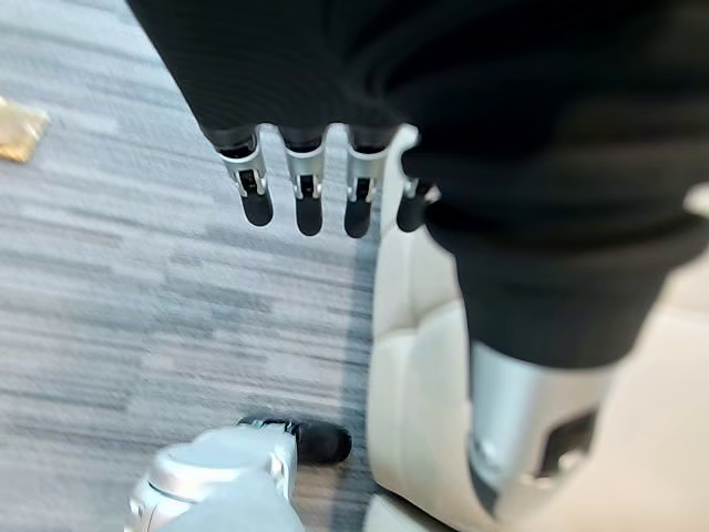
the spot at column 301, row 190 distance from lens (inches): 7
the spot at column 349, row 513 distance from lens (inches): 23
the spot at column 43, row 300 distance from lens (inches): 22
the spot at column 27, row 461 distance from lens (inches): 20
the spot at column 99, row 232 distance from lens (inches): 24
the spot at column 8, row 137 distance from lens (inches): 24
